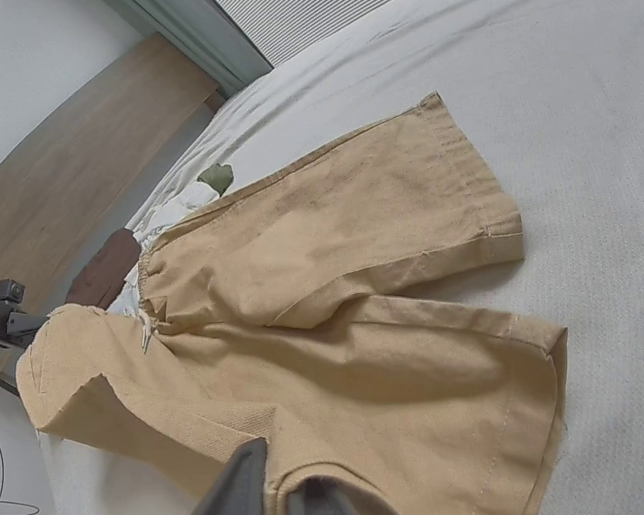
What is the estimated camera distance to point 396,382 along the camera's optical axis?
0.15 metres

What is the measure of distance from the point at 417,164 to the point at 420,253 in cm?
11.8

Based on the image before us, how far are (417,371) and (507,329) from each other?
4.3cm

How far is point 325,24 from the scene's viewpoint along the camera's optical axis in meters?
1.11

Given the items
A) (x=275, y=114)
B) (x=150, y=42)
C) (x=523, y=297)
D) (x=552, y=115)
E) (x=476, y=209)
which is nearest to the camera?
(x=523, y=297)

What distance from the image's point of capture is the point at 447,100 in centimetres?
31.3

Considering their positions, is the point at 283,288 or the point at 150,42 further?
the point at 150,42

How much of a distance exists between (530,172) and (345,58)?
0.54m

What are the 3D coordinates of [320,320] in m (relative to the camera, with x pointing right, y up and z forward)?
(0.000, -0.035, 0.183)

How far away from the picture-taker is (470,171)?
224 millimetres

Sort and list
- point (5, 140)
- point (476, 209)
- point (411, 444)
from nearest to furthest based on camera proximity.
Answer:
point (411, 444) < point (476, 209) < point (5, 140)

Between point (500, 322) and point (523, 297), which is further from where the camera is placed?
point (523, 297)

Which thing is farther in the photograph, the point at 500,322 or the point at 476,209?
the point at 476,209

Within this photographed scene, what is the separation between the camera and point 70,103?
884mm

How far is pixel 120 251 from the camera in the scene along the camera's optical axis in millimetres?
608

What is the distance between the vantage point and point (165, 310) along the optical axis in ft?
1.01

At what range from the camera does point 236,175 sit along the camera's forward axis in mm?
578

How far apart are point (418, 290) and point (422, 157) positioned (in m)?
0.13

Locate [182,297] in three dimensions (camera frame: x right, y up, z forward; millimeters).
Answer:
(-138, -40, 303)

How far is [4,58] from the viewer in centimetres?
73.2

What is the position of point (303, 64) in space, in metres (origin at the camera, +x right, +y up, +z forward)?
(-0.040, 0.573, 0.895)

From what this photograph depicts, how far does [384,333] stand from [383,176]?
0.16m

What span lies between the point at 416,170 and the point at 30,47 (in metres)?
1.48
